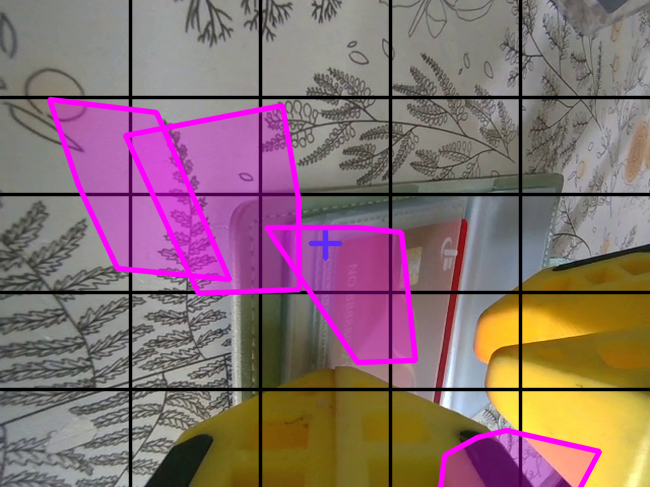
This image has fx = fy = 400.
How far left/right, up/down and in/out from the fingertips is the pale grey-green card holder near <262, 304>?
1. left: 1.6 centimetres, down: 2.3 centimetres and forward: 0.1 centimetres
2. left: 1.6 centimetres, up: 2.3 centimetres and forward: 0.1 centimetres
2.

